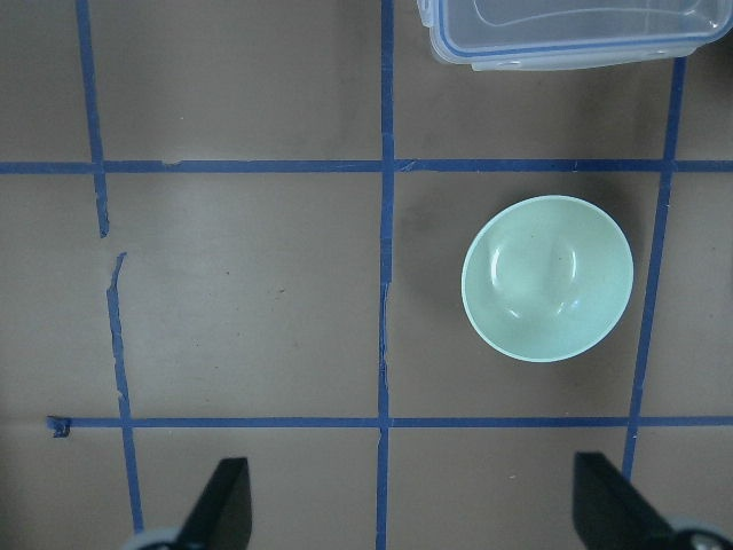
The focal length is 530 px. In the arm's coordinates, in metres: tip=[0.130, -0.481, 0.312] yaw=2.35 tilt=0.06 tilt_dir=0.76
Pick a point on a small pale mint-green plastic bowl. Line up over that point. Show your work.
Small pale mint-green plastic bowl: pixel (548, 268)
Where the gripper would land: (383, 279)
Offset right in the picture ≈ 0.143 m
Offset up in the picture ≈ 0.008 m
Picture right, in the arm's axes = (cos(yaw), sin(yaw)) = (cos(2.35), sin(2.35)) = (-0.703, 0.711)
Picture up, in the arm's axes = (-sin(yaw), cos(yaw)) = (-0.711, -0.703)
Move = offset right * picture right + offset up * picture up = 0.143 * (-0.703, 0.711) + 0.008 * (-0.711, -0.703) = (-0.106, 0.096) m
Goal = tip + move = (0.130, -0.481) + (-0.106, 0.096) = (0.024, -0.385) m
Distance to move = sqrt((-0.106)^2 + 0.096^2) = 0.143 m
Lined up to begin with (within 0.02 m)? 0.143 >= 0.02, so no
